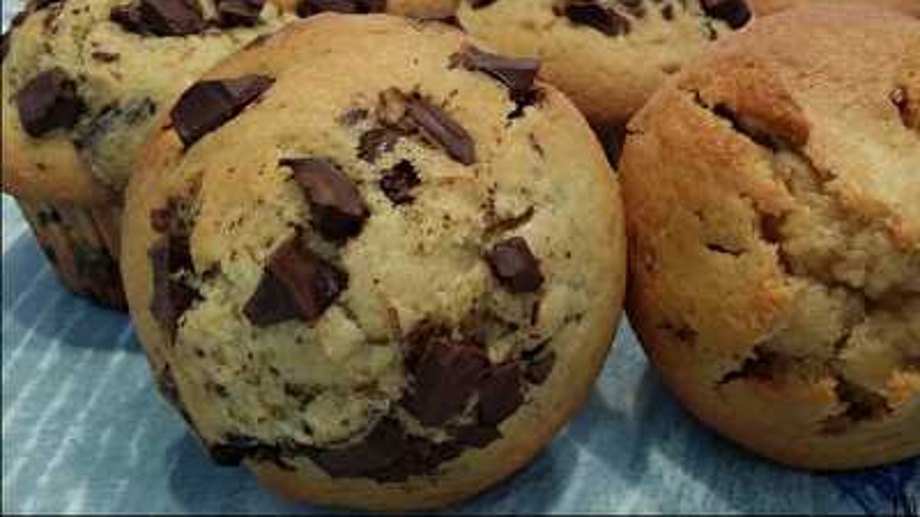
grip width for the muffin at pixel (373, 260): 7.5 cm
the muffin at pixel (373, 260) distance to camera: 27.5 cm
